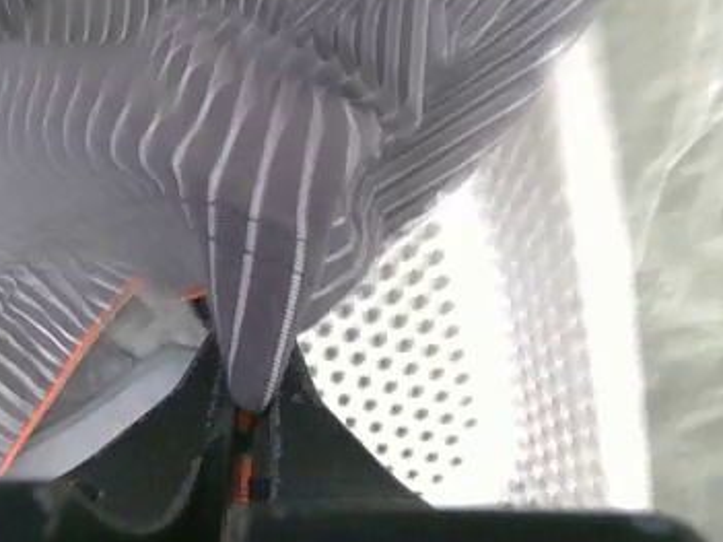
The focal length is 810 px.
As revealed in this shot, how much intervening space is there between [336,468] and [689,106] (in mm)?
309

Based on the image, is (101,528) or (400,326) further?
(400,326)

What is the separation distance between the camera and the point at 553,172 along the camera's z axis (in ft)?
0.860

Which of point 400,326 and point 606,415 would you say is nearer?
point 606,415

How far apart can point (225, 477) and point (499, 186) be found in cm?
23.3

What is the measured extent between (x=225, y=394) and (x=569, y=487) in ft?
0.814

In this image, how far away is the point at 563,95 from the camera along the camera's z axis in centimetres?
24.4

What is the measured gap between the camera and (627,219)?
0.358 m

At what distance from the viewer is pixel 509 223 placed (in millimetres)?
305

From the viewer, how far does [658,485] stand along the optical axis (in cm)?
41.0

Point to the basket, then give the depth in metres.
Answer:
(462, 349), 0.359 metres

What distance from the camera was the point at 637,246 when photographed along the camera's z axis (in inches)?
14.31

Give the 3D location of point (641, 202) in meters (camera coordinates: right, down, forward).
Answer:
(0.120, -0.030, 0.357)

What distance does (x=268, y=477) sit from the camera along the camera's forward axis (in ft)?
0.272

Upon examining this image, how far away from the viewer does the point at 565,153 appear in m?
0.252

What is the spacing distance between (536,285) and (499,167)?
45 mm

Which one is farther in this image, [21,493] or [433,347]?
[433,347]

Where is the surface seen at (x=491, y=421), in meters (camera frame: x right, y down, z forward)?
(0.058, 0.068, 0.373)

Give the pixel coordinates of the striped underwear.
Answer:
(258, 122)
